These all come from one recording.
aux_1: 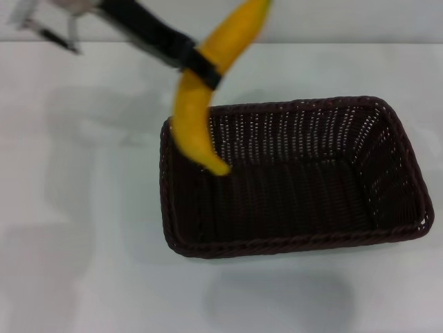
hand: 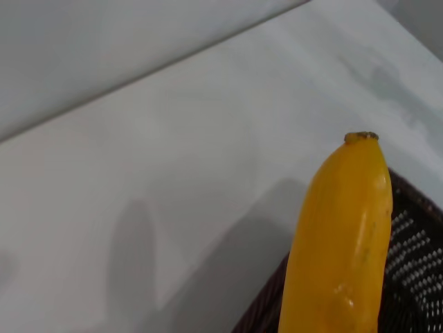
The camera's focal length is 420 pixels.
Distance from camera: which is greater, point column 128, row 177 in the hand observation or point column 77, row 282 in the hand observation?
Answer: point column 128, row 177 in the hand observation
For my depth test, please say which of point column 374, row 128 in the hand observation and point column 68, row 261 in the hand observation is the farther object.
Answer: point column 374, row 128 in the hand observation
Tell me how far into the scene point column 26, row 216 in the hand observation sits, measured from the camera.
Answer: 35.7 cm
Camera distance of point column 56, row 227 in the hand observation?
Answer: 36.1 cm
